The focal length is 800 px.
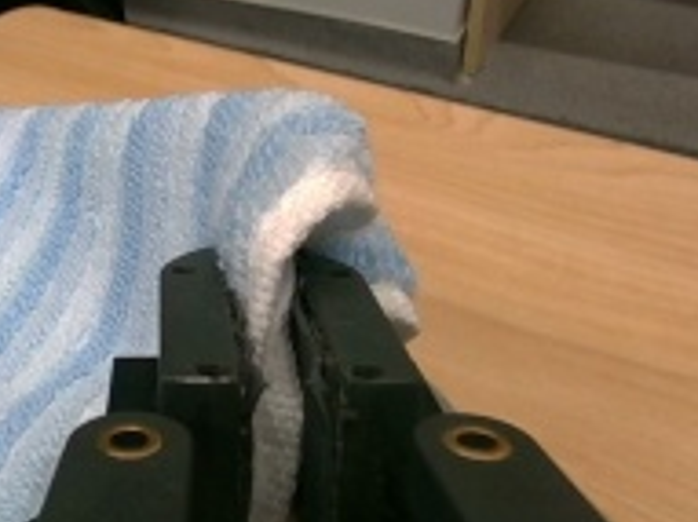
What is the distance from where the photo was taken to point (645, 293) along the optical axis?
0.321 metres

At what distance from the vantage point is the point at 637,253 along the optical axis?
336 mm

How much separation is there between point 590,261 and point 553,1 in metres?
1.436

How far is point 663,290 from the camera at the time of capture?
1.059 feet

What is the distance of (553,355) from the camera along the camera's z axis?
11.76 inches

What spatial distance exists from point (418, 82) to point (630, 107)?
13.32 inches

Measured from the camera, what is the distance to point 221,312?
0.305ft

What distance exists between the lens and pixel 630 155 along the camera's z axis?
14.91 inches

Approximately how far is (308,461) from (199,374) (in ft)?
0.058

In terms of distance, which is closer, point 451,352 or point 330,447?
point 330,447

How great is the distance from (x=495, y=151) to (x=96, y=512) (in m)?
0.341

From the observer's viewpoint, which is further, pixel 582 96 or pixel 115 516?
pixel 582 96

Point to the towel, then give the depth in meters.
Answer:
(316, 217), 0.108 meters

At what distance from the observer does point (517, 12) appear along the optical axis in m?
1.610

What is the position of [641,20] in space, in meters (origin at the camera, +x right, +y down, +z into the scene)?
(0.519, -0.442, 1.588)

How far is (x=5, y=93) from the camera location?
16.46 inches

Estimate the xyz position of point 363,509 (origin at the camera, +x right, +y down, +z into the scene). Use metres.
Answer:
(0.001, 0.025, 0.081)
